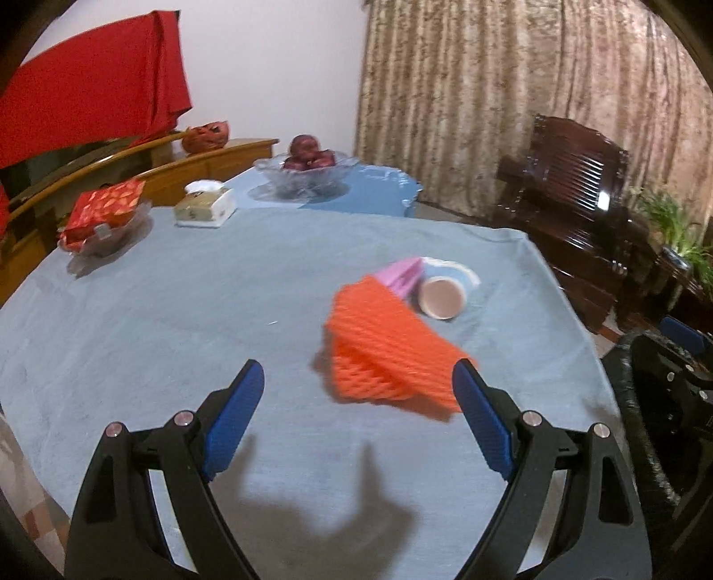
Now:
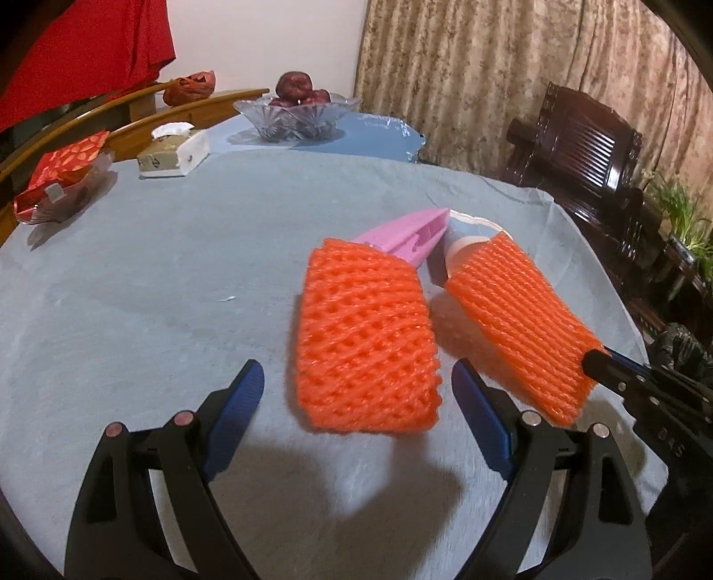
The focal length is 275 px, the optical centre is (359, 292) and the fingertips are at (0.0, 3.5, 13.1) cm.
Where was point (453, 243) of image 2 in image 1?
[423, 283]
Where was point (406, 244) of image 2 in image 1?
[395, 284]
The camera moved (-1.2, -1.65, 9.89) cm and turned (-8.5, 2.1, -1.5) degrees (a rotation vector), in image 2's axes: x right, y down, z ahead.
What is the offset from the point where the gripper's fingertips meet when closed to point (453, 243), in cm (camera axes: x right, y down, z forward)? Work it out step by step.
In image 1: (423, 283)
Lens distortion: too large to triangulate
Depth by eye ≈ 19.9 cm
Right of the camera ≈ 7.2 cm
Down from the camera ≈ -3.7 cm
Offset = (right, down, depth) − fingertips = (7.2, -3.7, 19.9) − (0.0, 3.5, 13.1) = (7.2, -7.2, 6.8) cm
Between the fingers? no
